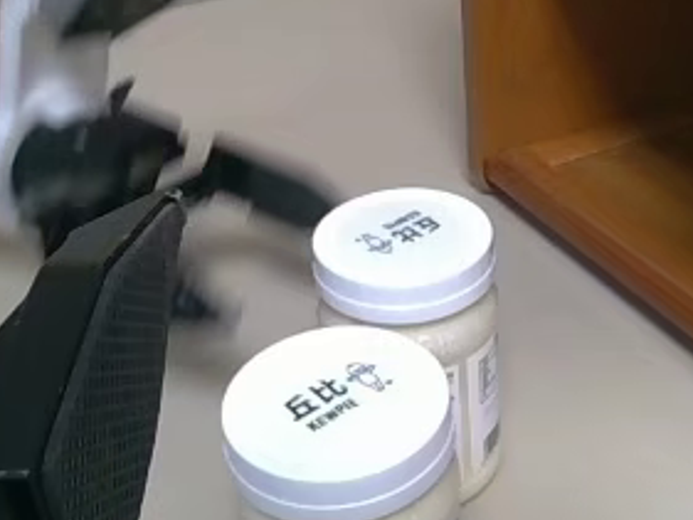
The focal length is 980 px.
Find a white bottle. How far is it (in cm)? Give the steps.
Location: (336, 412)
Opposite edges: (242, 504), (458, 484)
Apparent size = √((458 − 242)² + (504 − 484)²) = 217 px
Actual size ≈ 5.3 cm
Depth = focal length × actual size / apparent size = 980 × 5.3 / 217 = 23.9 cm
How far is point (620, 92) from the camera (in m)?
0.49
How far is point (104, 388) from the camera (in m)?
0.08
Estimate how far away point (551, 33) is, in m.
0.46
